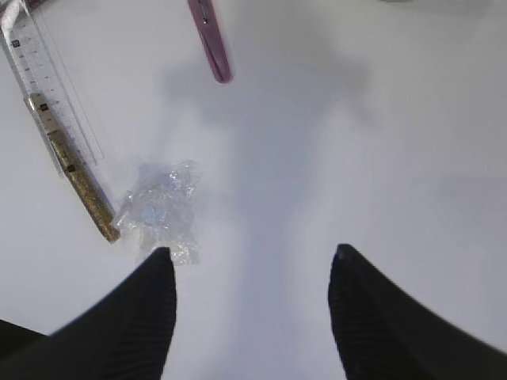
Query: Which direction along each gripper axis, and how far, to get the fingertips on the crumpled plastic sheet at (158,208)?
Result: 74 millimeters to the left; 86 millimeters down; 187 millimeters forward
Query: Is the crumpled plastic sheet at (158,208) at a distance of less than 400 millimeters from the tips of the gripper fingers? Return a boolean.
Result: true
